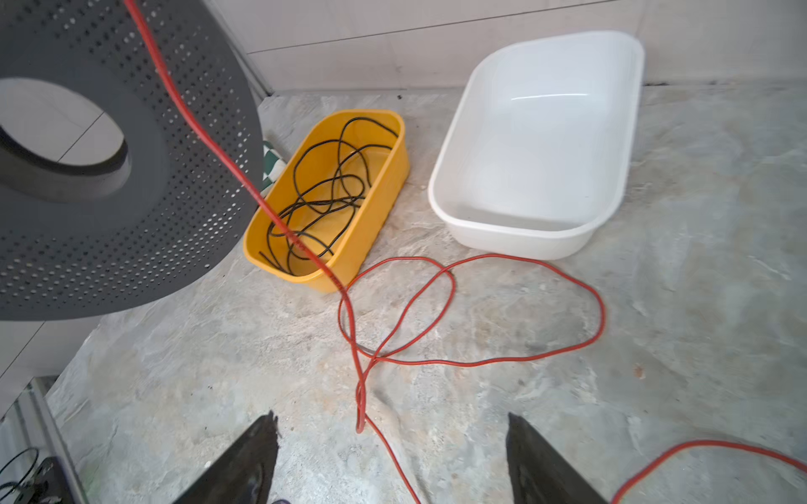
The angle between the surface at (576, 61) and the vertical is 10 deg.
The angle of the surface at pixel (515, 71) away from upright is 15 deg.
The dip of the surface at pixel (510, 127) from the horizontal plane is 3 deg.
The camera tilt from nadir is 36 deg.
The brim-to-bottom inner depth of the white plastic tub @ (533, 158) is 0.06 m.
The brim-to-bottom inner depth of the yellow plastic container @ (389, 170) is 0.06 m.
